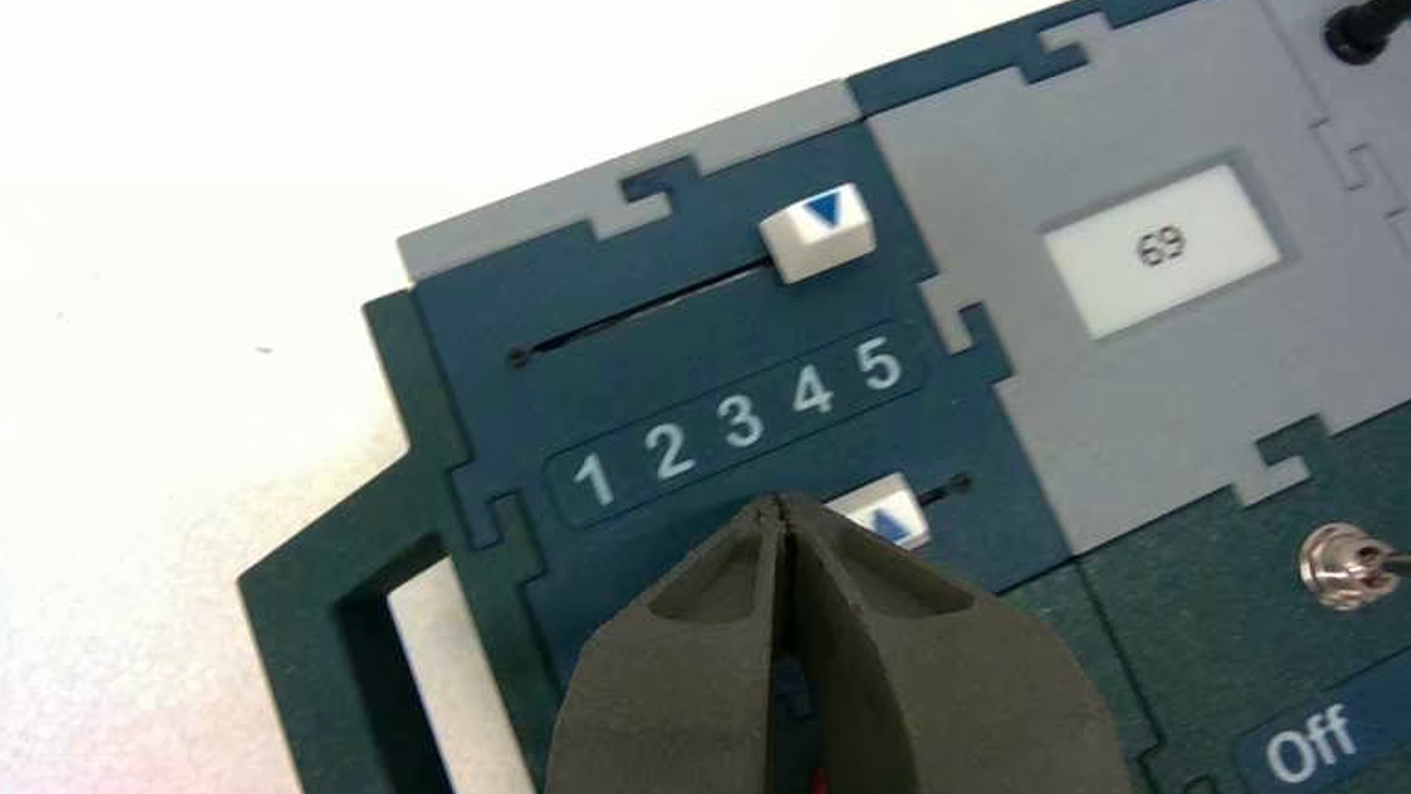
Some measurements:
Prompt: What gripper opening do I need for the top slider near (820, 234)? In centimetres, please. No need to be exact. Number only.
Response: 2

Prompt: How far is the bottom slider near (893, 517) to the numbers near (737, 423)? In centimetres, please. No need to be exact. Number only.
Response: 3

